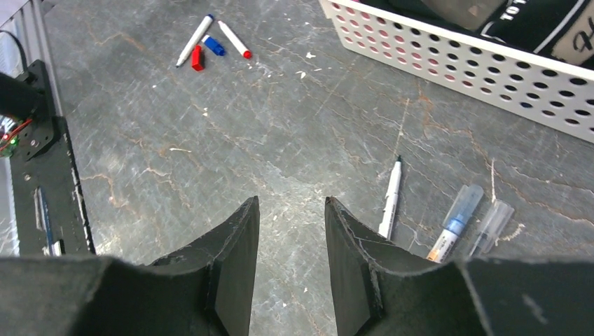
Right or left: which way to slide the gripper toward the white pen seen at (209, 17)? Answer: left
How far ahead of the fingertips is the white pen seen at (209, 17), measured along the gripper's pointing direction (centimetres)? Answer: 33.5
